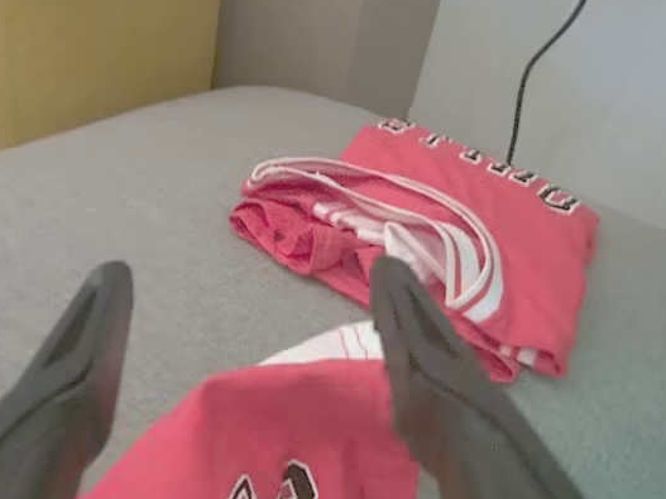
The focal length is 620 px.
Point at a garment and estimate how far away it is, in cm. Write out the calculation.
Location: (480, 265)
Edges: (297, 158), (579, 311)
Apparent span = √((579 - 297)² + (311 - 158)²) = 321 px
Physical span ≈ 17.1 cm
Depth = focal length · physical span / apparent span = 620 · 17.1 / 321 = 33.0 cm
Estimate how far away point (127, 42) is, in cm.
59.5
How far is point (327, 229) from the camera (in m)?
0.316
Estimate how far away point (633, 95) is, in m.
0.735
